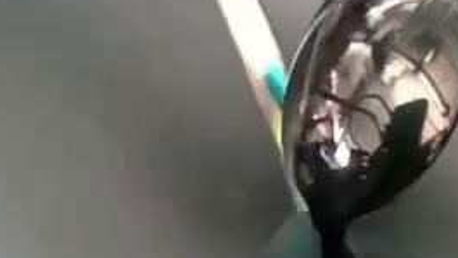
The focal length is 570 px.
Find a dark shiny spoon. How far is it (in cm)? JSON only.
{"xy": [384, 68], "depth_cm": 9.3}
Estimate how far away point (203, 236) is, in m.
0.160
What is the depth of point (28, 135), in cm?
16.5
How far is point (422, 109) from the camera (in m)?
0.095
